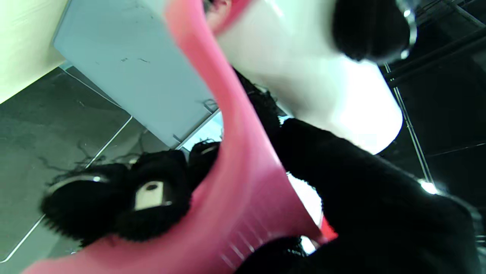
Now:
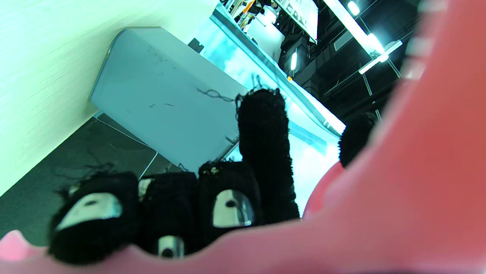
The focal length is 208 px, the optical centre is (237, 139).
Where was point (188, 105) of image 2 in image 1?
[165, 64]
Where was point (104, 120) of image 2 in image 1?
[74, 74]
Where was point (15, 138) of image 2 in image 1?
out of view
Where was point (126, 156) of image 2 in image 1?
[96, 116]
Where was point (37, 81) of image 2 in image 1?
out of view
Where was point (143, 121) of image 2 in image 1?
[114, 77]
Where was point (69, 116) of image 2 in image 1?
[26, 60]
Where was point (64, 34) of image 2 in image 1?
out of view
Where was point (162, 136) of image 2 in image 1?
[135, 97]
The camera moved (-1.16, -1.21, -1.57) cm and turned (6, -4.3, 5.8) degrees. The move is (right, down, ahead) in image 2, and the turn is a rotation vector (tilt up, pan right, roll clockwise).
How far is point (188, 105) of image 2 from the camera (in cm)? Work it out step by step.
In image 1: (165, 64)
Lens distortion: small
Corrected for the turn = (165, 64) rotated by (-6, 4.3, -5.8) degrees = (178, 96)
Disparity in x = 178 - 188 = -10 px
Pixels from centre = 178 - 237 = -59 px
Depth = (focal length * move right - pixels from centre * move ahead) / disparity = (208 * (-1.16) - (-59) * (-1.57)) / (-10) = (-241.28 - 92.63) / (-10) = -333.91 / (-10) = 33.4 cm
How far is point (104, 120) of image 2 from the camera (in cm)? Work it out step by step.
In image 1: (74, 74)
Lens distortion: small
Corrected for the turn = (74, 74) rotated by (-6, 4.3, -5.8) degrees = (97, 115)
Disparity in x = 97 - 104 = -7 px, too small to triangulate
Estimated depth ≈ 51.2 cm
